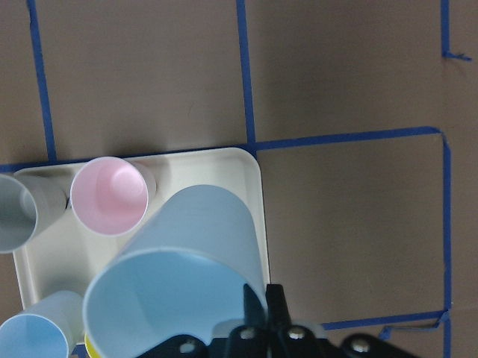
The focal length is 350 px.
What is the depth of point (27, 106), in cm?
42.5
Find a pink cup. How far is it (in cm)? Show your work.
Pixel: (112, 192)
Endpoints: (71, 184), (146, 207)
Apparent size = √((146 − 71)² + (207 − 184)²) = 78 px
Real size ≈ 8.9 cm
Depth = focal length × real size ÷ apparent size = 350 × 8.9 ÷ 78 = 39.9 cm
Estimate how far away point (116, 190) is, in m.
0.427
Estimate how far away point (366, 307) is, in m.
0.466
